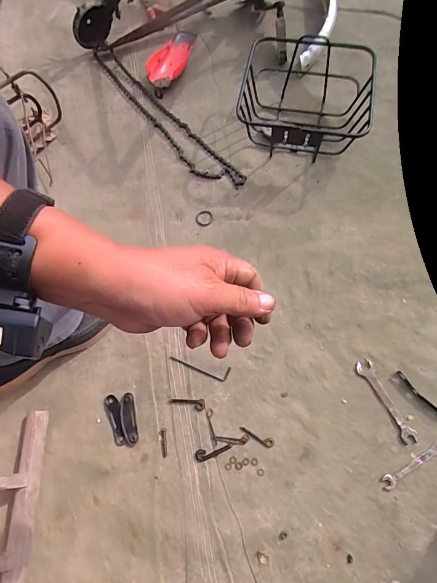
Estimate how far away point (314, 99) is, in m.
0.684
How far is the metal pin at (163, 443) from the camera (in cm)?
61.9
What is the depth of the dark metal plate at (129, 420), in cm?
63.1
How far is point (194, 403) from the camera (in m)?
0.635
